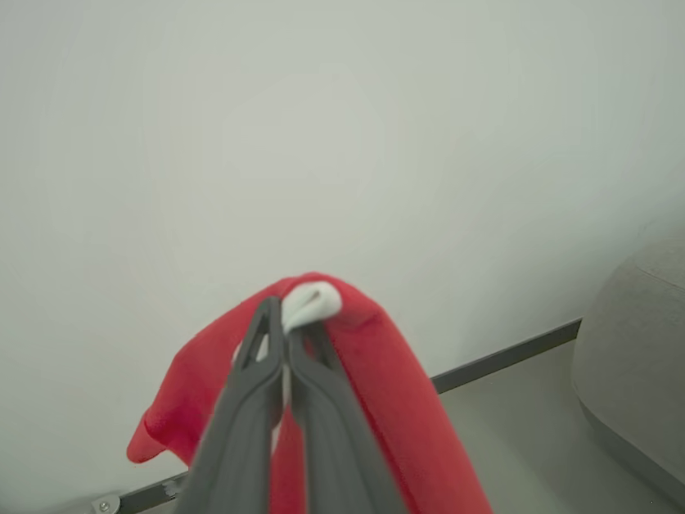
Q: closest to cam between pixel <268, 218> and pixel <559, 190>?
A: pixel <268, 218>
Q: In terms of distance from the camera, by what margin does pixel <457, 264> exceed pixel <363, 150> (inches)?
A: approximately 5.4 inches
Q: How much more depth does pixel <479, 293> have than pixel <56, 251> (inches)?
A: approximately 11.5 inches
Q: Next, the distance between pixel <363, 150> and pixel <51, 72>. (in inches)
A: approximately 17.3 inches
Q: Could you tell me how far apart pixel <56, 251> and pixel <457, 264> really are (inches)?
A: approximately 26.5 inches
